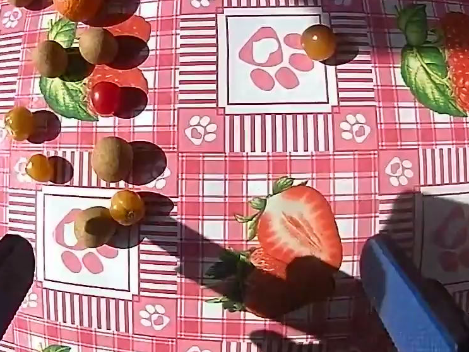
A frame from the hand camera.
**What is the Euclidean distance between the red cherry tomato at pixel x=105, y=96 and the brown fruit at pixel x=112, y=153?
A) 0.3 inches
B) 0.2 inches
C) 1.5 inches
D) 0.7 inches**
C) 1.5 inches

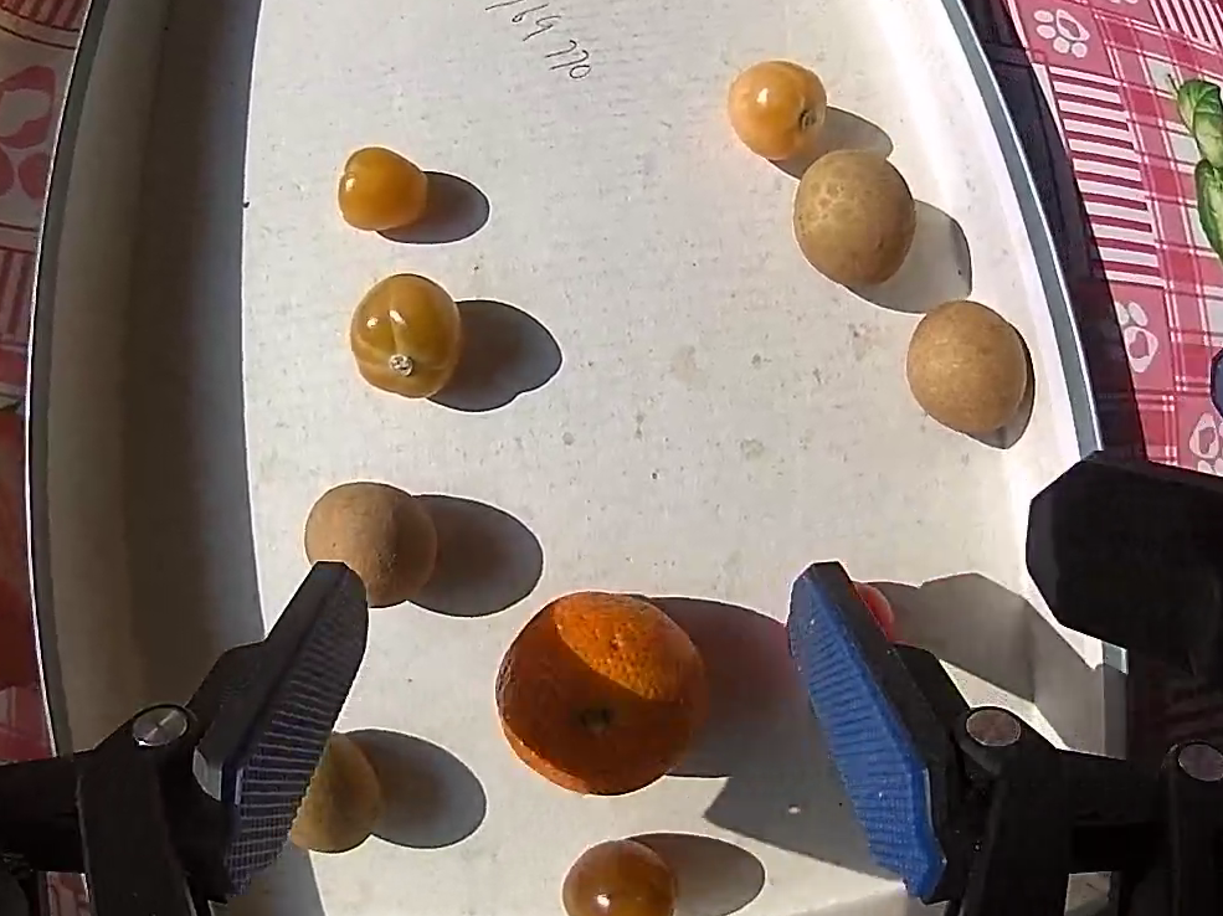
**What is the Euclidean distance between the small yellow tomato at pixel x=407, y=319 and the white tray at pixel x=690, y=415?
A) 1.5 inches
B) 5.9 inches
C) 2.4 inches
D) 3.7 inches**
C) 2.4 inches

